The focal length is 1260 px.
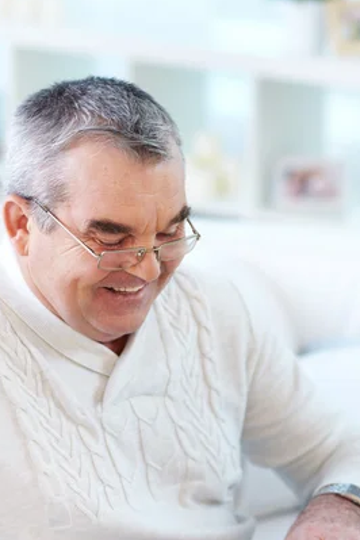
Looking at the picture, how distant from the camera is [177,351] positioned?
5.38 feet

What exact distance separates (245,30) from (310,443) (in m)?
2.40

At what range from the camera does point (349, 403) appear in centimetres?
224

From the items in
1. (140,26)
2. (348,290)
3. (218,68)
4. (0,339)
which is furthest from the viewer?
(140,26)

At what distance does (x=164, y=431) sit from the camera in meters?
1.60

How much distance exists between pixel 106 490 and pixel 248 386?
0.30m

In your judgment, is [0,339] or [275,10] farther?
[275,10]

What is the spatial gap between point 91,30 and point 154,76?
9.5 inches

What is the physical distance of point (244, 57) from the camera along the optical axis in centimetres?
342

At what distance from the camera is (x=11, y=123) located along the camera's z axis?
1527 mm

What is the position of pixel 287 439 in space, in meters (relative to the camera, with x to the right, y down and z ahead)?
(0.15, 0.24, 1.75)

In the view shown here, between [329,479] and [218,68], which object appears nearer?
[329,479]

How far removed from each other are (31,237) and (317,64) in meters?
1.93

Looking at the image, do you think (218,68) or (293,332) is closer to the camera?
(293,332)

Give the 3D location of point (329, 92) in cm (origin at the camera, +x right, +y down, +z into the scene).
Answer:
(45, -53, 376)

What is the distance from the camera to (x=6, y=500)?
1454 mm

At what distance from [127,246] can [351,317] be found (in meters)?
1.09

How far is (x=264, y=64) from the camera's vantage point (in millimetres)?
3391

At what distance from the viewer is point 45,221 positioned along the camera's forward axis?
147 cm

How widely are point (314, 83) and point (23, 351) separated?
6.55ft

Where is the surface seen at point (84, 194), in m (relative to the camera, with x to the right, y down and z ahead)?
(-0.11, -0.09, 1.44)

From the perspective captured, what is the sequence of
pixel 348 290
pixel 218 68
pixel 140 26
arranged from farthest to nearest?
1. pixel 140 26
2. pixel 218 68
3. pixel 348 290

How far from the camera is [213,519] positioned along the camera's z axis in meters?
1.65
